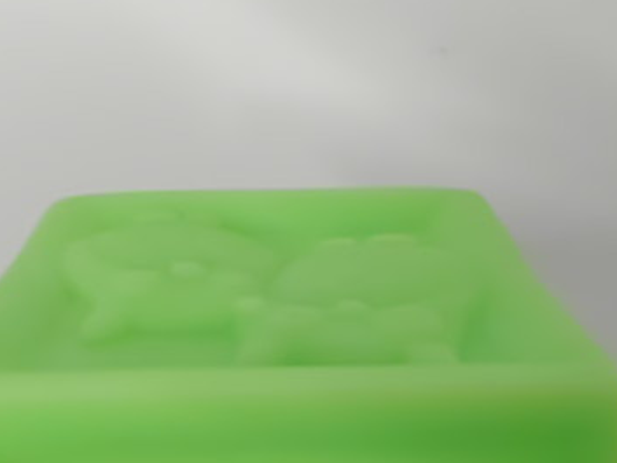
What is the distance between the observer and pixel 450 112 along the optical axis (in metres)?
0.204

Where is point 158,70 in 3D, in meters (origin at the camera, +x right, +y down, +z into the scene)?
(-0.034, -0.036, 0.199)

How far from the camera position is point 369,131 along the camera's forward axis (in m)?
0.205

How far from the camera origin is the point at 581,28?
20.0 cm

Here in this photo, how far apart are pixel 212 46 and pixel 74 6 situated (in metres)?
0.032

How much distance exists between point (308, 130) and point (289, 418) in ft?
0.459

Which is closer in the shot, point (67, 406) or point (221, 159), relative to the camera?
point (67, 406)

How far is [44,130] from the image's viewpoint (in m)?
0.203

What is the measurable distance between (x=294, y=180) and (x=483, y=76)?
49 millimetres

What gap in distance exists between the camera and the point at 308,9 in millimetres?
196

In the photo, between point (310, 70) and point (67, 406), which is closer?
point (67, 406)

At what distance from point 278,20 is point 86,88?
0.152 ft

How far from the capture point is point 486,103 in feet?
0.669

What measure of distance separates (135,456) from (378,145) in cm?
14.4

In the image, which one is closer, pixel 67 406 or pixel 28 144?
pixel 67 406

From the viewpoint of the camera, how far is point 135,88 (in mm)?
200

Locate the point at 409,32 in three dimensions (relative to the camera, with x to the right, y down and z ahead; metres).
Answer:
(0.023, -0.045, 0.199)

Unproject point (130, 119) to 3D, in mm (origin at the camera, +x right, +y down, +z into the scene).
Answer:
(-41, -26, 203)

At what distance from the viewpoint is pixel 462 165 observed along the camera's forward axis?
0.208 metres

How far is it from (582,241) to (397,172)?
4.8 centimetres

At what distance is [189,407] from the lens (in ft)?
0.227
